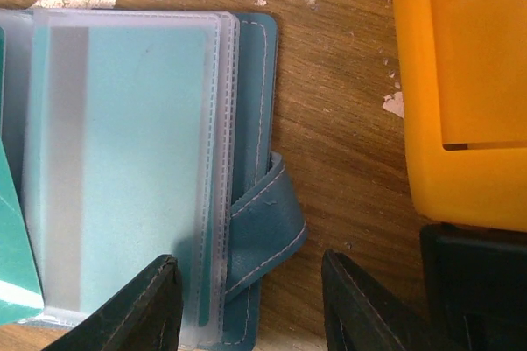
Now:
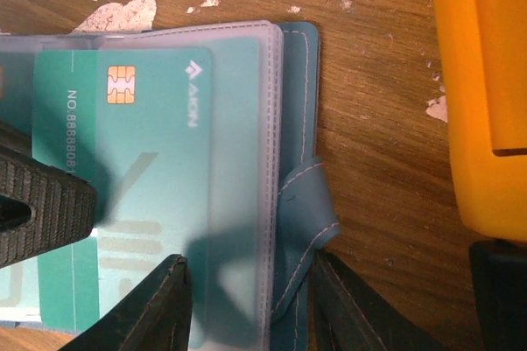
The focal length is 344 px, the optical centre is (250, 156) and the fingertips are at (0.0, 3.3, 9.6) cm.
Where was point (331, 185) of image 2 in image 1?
[295, 175]
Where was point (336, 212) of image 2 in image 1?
[300, 201]
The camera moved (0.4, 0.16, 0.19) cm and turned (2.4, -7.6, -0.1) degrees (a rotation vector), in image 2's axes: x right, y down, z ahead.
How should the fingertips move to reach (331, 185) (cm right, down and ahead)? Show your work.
In image 1: (295, 175)
Lens distortion: small
Without the rotation = (295, 175) rotated by (-2.4, 7.6, 0.1) degrees = (343, 190)
Disparity in x = 343 - 331 = 12 px
Pixels from centre = 343 - 250 = 93 px
Depth = (focal length × move right - pixels from centre × move ahead) / disparity = (344 × 0.4 - 93 × 0.19) / 12 = (137.6 - 17.67) / 12 = 119.93 / 12 = 10.0 cm
Right of the camera = (x - centre x) × depth / focal length = (331 - 250) × 10.0 / 344 = 2.4 cm
Down from the camera = (y - centre y) × depth / focal length = (185 - 156) × 10.0 / 344 = 0.8 cm
From the fingertips = (right, down, depth) - fingertips = (2.4, 0.8, 10.0) - (0.0, 3.3, 9.6) = (2.4, -2.5, 0.4) cm
Between the fingers? no
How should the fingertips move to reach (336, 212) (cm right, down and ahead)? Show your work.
In image 1: (300, 201)
Lens distortion: small
Without the rotation = (300, 201) rotated by (-2.4, 7.6, 0.1) degrees = (348, 217)
Disparity in x = 348 - 336 = 12 px
Pixels from centre = 348 - 250 = 98 px
Depth = (focal length × move right - pixels from centre × move ahead) / disparity = (344 × 0.4 - 98 × 0.19) / 12 = (137.6 - 18.62) / 12 = 118.98 / 12 = 9.9 cm
Right of the camera = (x - centre x) × depth / focal length = (336 - 250) × 9.9 / 344 = 2.5 cm
Down from the camera = (y - centre y) × depth / focal length = (212 - 156) × 9.9 / 344 = 1.6 cm
From the fingertips = (right, down, depth) - fingertips = (2.5, 1.6, 9.9) - (0.0, 3.3, 9.6) = (2.5, -1.7, 0.3) cm
Between the fingers? maybe
